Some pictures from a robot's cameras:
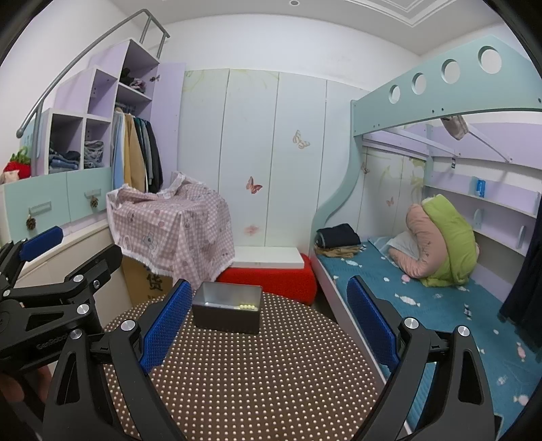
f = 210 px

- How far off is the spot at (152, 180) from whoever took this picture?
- 133 cm
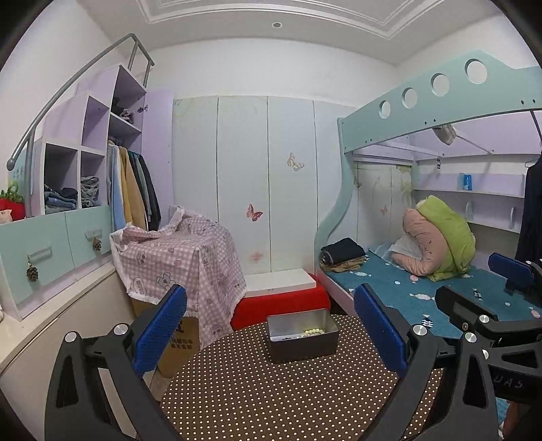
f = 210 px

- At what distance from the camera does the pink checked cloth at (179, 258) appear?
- 84 cm
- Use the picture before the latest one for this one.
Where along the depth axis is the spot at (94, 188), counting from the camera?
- 82 cm
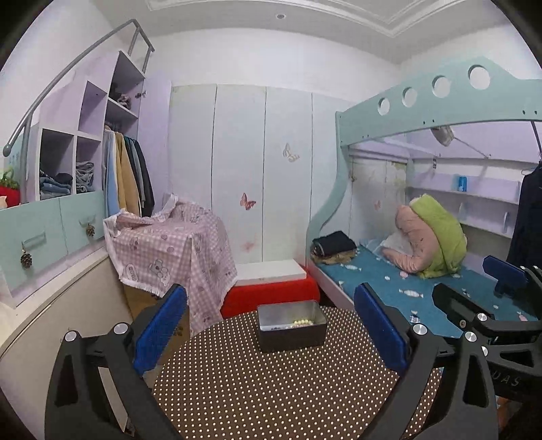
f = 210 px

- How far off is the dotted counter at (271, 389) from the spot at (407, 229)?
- 156 cm
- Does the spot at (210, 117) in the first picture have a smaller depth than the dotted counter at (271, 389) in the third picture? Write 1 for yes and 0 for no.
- 0
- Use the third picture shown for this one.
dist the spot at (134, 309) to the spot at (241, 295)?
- 72 cm
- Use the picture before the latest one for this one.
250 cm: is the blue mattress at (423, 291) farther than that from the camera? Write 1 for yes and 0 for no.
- 0
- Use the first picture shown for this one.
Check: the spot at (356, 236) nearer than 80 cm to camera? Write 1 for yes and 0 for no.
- 0
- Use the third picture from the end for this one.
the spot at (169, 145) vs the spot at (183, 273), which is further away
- the spot at (169, 145)
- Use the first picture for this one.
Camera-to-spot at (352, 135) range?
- 151 cm
